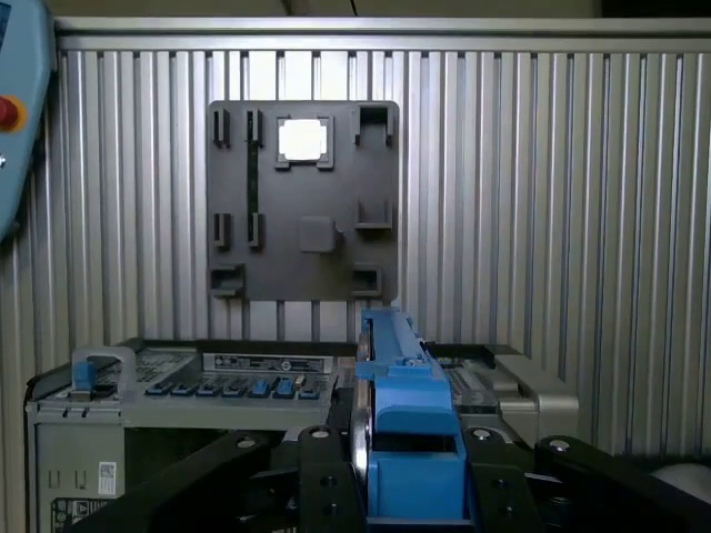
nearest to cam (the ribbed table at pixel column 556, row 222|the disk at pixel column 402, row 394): the disk
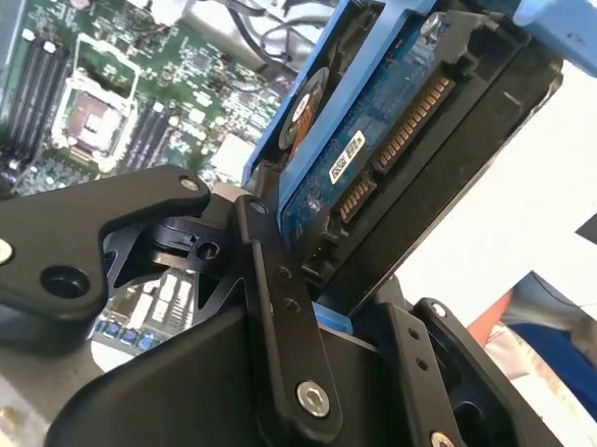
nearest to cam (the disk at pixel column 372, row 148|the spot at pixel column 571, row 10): the spot at pixel column 571, row 10
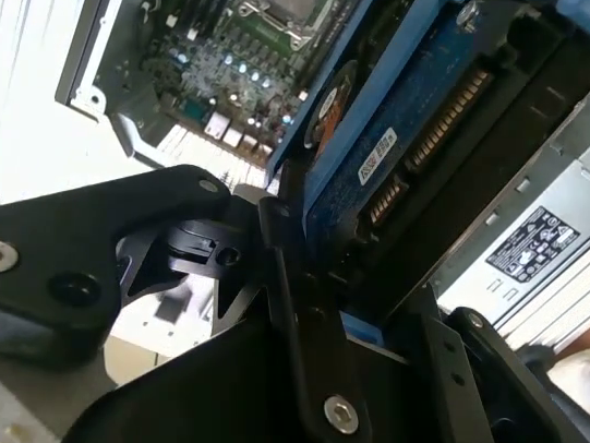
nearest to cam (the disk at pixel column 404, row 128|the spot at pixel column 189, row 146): the disk at pixel column 404, row 128
